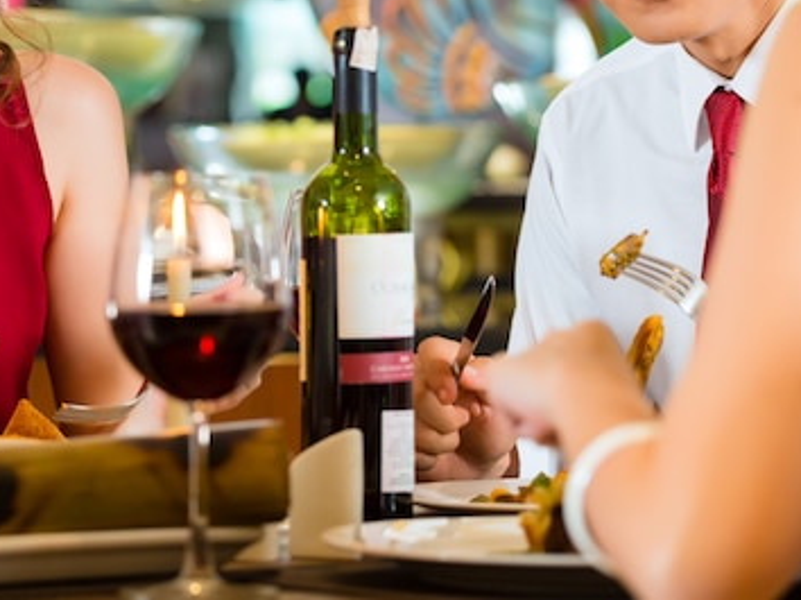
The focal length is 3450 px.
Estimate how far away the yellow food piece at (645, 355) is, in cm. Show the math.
Edges: (661, 317), (637, 380)
True size ≈ 4.5 cm
Size in the image = sqrt((661 - 637)^2 + (380 - 317)^2) = 67 px
Distance from the camera = focal length * true size / size in the image = 3450 * 4.5 / 67 = 231.7 cm
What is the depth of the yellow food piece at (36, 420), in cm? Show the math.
Edges: (2, 431), (64, 435)
True size ≈ 4.1 cm
Size in the image = sqrt((64 - 2)^2 + (435 - 431)^2) = 62 px
Distance from the camera = focal length * true size / size in the image = 3450 * 4.1 / 62 = 228.1 cm
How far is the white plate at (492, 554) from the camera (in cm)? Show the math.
Edges: (326, 542), (599, 571)
True size ≈ 15.0 cm
Size in the image = sqrt((599 - 326)^2 + (571 - 542)^2) = 275 px
Distance from the camera = focal length * true size / size in the image = 3450 * 15.0 / 275 = 188.2 cm
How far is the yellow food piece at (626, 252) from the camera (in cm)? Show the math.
Edges: (601, 274), (647, 231)
True size ≈ 4.6 cm
Size in the image = sqrt((647 - 601)^2 + (274 - 231)^2) = 63 px
Distance from the camera = focal length * true size / size in the image = 3450 * 4.6 / 63 = 251.9 cm
